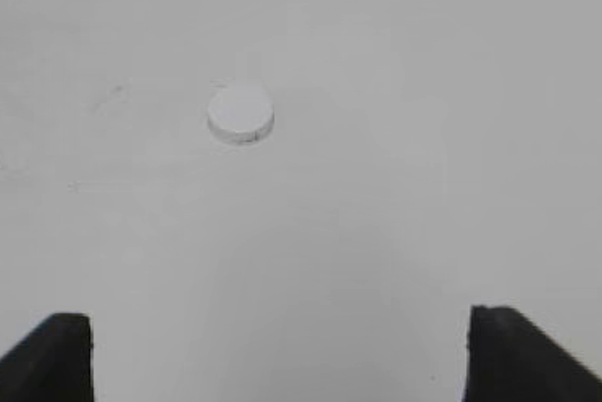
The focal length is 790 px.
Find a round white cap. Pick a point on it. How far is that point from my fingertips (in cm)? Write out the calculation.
Where the fingertips would meet: pixel (283, 368), depth ≈ 12.1 cm
Round white cap: pixel (242, 107), depth ≈ 47.3 cm
Ahead = object depth - fingertip depth = 47.3 - 12.1 = 35.2 cm
Right of the fingertips ≈ -2.8 cm
Down from the fingertips ≈ -8.2 cm
Straight-line distance = sqrt(ahead^2 + right^2 + down^2) = sqrt(35.2^2 + (-2.8)^2 + (-8.2)^2) = 36.3 cm
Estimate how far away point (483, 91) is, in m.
0.499
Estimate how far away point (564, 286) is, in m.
0.413
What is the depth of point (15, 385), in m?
0.094
